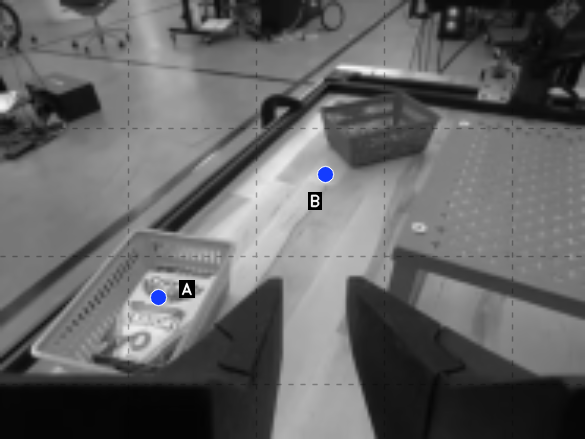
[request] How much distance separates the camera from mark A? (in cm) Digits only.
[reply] 35.6
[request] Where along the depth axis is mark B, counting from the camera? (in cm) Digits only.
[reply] 56.8
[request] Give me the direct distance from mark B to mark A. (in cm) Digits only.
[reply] 30.3
